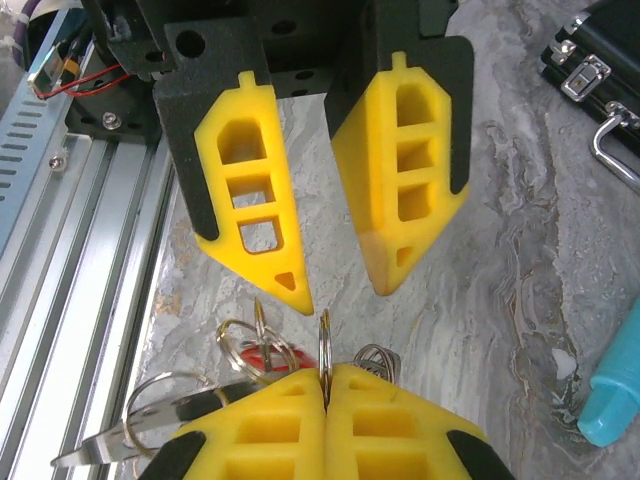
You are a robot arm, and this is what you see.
Operator: The black case near <592, 59> relative to the end effector axis, up/down, as seen from the wrist camera?
A) down: 3 inches
B) up: 3 inches
Robot: B)
Operator: Is the black case near <592, 59> positioned to the left or right of the gripper in this frame?
A) right
B) left
Robot: A)
Operator: What's the remaining forward stroke to the black case near <592, 59>?
A) 29 inches
B) 19 inches
C) 9 inches
D) 13 inches
Robot: D)
